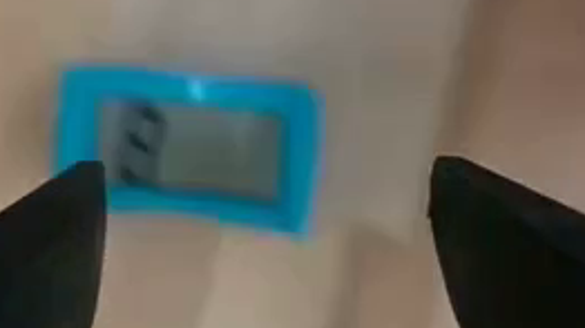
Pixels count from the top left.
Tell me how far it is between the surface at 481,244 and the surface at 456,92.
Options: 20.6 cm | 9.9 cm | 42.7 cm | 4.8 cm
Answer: 9.9 cm
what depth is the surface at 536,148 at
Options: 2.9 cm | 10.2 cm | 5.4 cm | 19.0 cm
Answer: 19.0 cm
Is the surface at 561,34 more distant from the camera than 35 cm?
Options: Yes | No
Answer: No
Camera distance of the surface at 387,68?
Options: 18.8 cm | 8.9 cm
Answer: 18.8 cm
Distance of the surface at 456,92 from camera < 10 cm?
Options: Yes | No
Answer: No
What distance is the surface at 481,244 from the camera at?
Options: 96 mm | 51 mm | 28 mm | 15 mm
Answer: 96 mm
